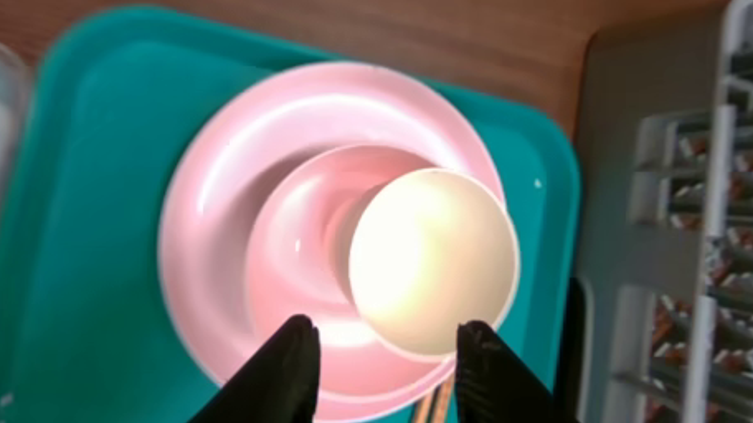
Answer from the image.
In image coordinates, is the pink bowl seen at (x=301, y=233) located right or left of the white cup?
left

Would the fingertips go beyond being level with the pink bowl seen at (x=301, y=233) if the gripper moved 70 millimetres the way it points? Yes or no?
no

